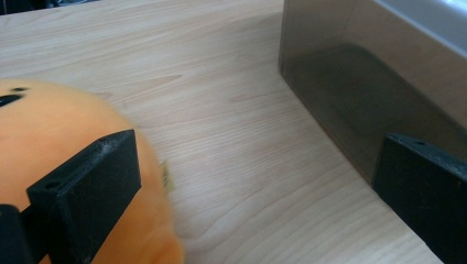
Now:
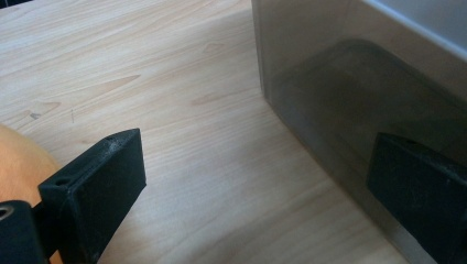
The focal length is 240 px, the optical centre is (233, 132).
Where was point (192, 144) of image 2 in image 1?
[235, 132]
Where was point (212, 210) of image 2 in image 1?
[257, 183]
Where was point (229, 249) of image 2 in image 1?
[275, 212]
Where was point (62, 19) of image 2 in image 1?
[102, 23]
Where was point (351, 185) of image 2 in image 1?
[367, 164]
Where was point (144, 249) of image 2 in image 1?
[204, 212]
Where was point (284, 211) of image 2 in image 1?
[316, 185]
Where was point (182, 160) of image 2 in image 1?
[228, 144]
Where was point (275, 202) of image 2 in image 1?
[308, 178]
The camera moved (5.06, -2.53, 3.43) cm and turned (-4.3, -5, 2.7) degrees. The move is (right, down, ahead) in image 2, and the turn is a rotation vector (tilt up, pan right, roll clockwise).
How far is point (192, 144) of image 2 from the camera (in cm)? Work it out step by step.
Same point in image 1: (235, 132)
Lens distortion: small
Corrected for the turn = (235, 132) rotated by (4.3, 5, -2.7) degrees = (256, 113)
Shift in x = 256 - 192 = 64 px
Pixels from centre = 256 - 233 = 23 px
Depth = (focal length × move right - pixels from centre × move ahead) / shift = (240 × 5.06 - 23 × 3.43) / 64 = (1214.4 - 78.89) / 64 = 1135.51 / 64 = 17.7 cm
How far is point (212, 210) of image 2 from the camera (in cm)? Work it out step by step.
Same point in image 1: (257, 183)
Lens distortion: small
Corrected for the turn = (257, 183) rotated by (4.3, 5, -2.7) degrees = (280, 163)
Shift in x = 280 - 212 = 68 px
Pixels from centre = 280 - 233 = 47 px
Depth = (focal length × move right - pixels from centre × move ahead) / shift = (240 × 5.06 - 47 × 3.43) / 68 = (1214.4 - 161.21) / 68 = 1053.19 / 68 = 15.5 cm
